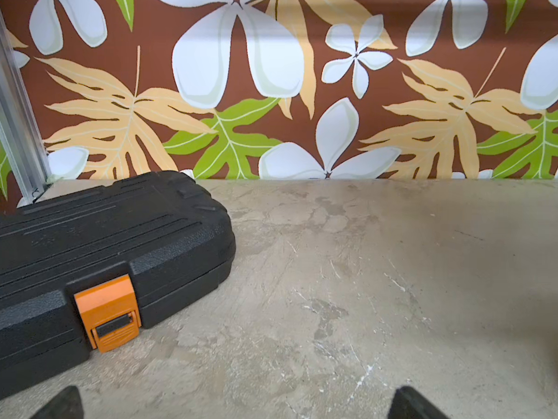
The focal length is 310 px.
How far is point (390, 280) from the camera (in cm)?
30.5
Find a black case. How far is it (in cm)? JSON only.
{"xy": [45, 285], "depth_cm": 20.2}
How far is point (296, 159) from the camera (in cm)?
51.1
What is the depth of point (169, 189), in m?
0.307
